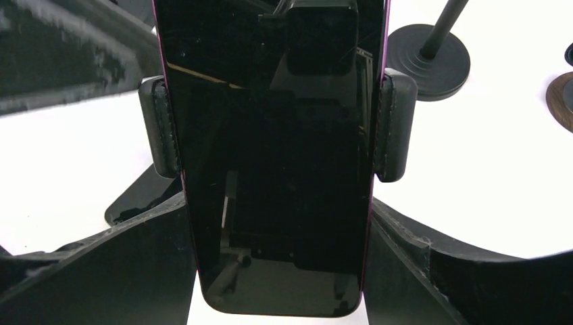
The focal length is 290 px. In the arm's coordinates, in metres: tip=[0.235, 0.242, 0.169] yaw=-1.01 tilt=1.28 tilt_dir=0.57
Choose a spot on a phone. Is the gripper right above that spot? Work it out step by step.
Phone: at (273, 66)
Where the gripper would land: (279, 197)
Error right in the picture ≈ 0.003 m
Error up in the picture ≈ 0.015 m
Picture right, in the arm's axes = (cos(yaw), sin(yaw)) = (cos(-1.01), sin(-1.01)) = (0.532, -0.847)
Picture up, in the arm's axes = (-sin(yaw), cos(yaw)) = (0.847, 0.532)
Move = error right × picture right + error up × picture up = 0.003 × (0.532, -0.847) + 0.015 × (0.847, 0.532) = (0.014, 0.005) m
New position = tip + move = (0.235, 0.242) + (0.014, 0.005) = (0.249, 0.247) m
Length of the move = √(0.014² + 0.005²) = 0.015 m
Lined up (within 0.02 m)? 0.015 < 0.02, so yes
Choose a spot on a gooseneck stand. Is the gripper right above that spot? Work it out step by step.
Gooseneck stand: at (428, 55)
Where the gripper would land: (279, 197)
Error right in the picture ≈ 0.173 m
Error up in the picture ≈ 0.216 m
Picture right, in the arm's axes = (cos(yaw), sin(yaw)) = (cos(-1.01), sin(-1.01)) = (0.532, -0.847)
Picture up, in the arm's axes = (-sin(yaw), cos(yaw)) = (0.847, 0.532)
Move = error right × picture right + error up × picture up = 0.173 × (0.532, -0.847) + 0.216 × (0.847, 0.532) = (0.275, -0.032) m
New position = tip + move = (0.235, 0.242) + (0.275, -0.032) = (0.510, 0.210) m
Length of the move = √(0.275² + (-0.032)²) = 0.277 m
Lined up (within 0.02 m)? 0.277 ≥ 0.02, so no
